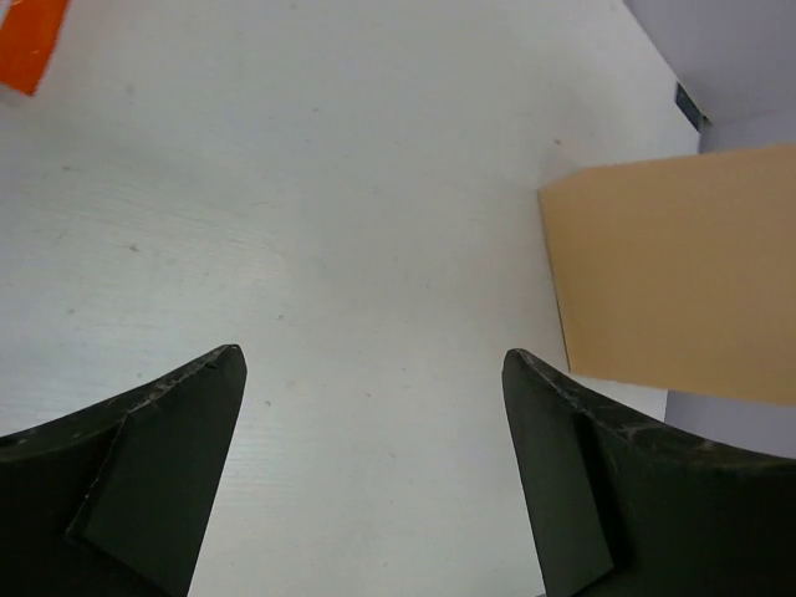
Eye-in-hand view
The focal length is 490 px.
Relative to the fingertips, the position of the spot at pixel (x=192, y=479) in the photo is lower.
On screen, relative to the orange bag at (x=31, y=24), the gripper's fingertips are lower.
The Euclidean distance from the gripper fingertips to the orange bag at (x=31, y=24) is 199 mm.
